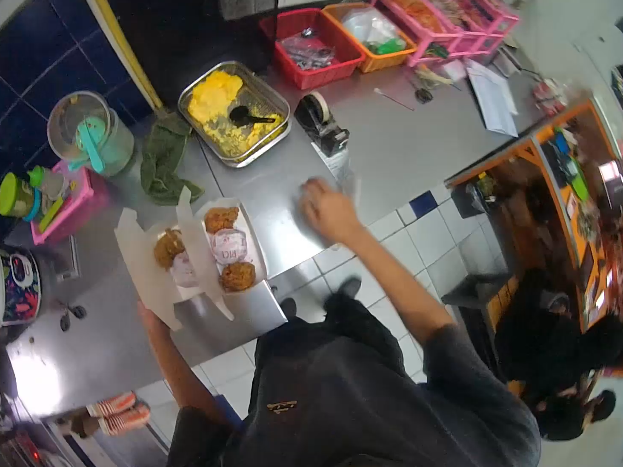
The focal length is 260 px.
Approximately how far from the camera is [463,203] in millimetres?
1509

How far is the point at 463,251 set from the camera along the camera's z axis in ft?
4.939

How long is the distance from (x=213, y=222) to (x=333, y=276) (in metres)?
0.968

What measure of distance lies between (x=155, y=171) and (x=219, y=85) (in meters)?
0.289

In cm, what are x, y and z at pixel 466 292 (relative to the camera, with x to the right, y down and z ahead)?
(103.3, 40.0, 150.3)

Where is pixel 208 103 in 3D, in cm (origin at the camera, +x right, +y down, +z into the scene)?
(-27.6, -34.7, 60.2)

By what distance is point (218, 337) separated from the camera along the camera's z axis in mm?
588

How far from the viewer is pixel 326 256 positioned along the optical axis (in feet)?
4.888

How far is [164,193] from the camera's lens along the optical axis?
1.810 feet

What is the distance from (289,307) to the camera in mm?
1374

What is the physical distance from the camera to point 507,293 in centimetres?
108.6

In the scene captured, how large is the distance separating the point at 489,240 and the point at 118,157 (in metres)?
2.088

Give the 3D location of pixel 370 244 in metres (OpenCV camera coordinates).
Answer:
(0.105, 0.020, 0.455)

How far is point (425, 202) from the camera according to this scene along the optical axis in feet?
5.144

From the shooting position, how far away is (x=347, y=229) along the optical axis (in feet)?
1.531
